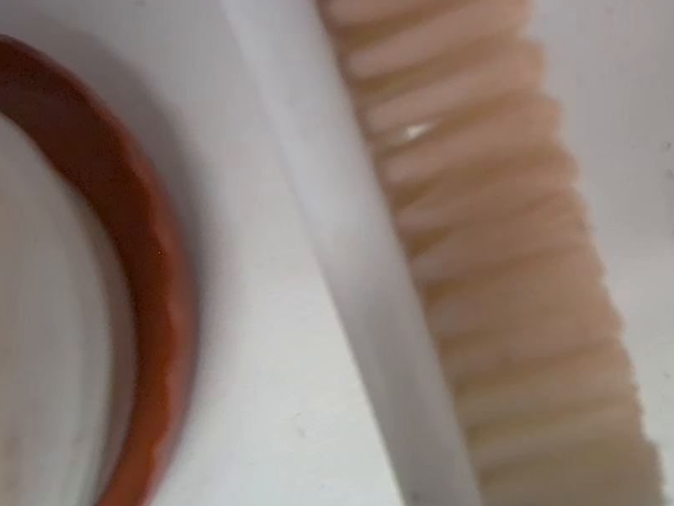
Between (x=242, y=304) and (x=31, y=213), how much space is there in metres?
0.069

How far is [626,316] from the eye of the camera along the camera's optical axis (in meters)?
0.171

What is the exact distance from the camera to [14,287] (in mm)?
176

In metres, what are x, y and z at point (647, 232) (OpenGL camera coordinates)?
(0.101, 0.006, -0.168)

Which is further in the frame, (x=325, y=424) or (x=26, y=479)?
(x=325, y=424)

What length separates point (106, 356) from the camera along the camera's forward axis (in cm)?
20.3

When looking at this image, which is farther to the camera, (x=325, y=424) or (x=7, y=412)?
(x=325, y=424)

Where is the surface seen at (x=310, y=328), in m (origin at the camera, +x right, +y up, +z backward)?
(-0.007, -0.025, -0.213)

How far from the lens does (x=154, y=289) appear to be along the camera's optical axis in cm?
21.3

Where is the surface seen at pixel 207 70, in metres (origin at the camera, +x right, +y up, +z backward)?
(-0.047, 0.066, -0.231)

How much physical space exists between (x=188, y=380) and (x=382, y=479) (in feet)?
0.262

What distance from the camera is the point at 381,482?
0.664ft

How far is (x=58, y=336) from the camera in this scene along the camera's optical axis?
7.27 inches

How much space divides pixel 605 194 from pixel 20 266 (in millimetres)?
173

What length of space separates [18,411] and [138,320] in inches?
1.95

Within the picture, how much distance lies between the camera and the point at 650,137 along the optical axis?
167 millimetres

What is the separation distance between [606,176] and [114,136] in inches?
6.65

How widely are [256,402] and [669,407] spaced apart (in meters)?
0.143

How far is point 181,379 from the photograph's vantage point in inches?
8.38

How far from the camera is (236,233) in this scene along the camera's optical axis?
8.86 inches
